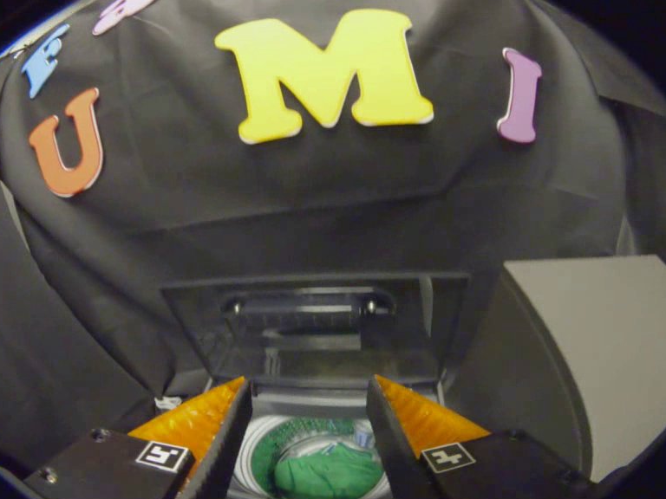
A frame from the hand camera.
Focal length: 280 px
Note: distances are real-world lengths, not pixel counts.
### Measure the spot at pixel column 487, row 182 to the spot at pixel column 228, row 257, straight line. Tell me briefly.
Roughly 58.5 centimeters in a straight line.

### Which one is closer to the lens, the spot at pixel column 453, row 96 or the spot at pixel column 228, row 257, in this image? Tell me briefly.
I'd say the spot at pixel column 453, row 96.

### Depth to the spot at pixel column 221, row 259, please. Tell me briefly.
Its depth is about 57.7 centimeters.

### Please compute the straight-line distance between the spot at pixel column 116, row 210 and the spot at pixel column 221, row 259. Tell me briefly.
That's roughly 29.4 centimeters.

